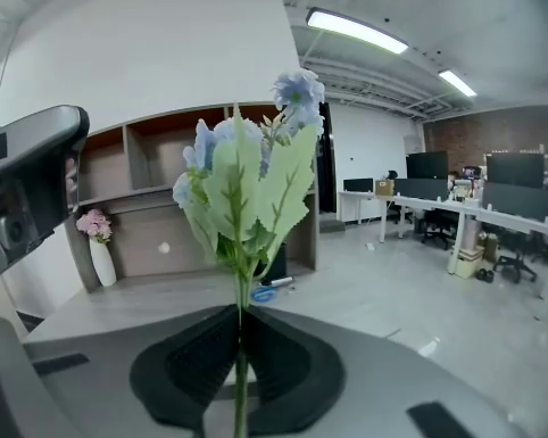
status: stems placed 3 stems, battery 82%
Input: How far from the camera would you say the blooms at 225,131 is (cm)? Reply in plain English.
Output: The blooms at 225,131 sits about 10.1 cm away.
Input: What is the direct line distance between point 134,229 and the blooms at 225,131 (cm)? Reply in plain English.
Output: Approximately 66.3 cm.
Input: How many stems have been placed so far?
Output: 3 stems have been placed so far.
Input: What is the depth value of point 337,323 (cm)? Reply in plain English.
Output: Estimated at 34.5 cm.
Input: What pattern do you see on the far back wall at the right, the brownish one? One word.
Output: Brick
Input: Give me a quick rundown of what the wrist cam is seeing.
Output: The gripper's black fingers are holding an artificial flower with blue blooms and pale green leaves up close. Behind it is a desk with a wooden shelf unit and a white vase of pink flowers. Off to the right is an open office with white desks, monitors and chairs under strip lights.
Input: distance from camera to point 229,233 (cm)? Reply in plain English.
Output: Its depth is about 10.3 cm.
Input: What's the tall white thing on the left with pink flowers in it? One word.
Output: Vase
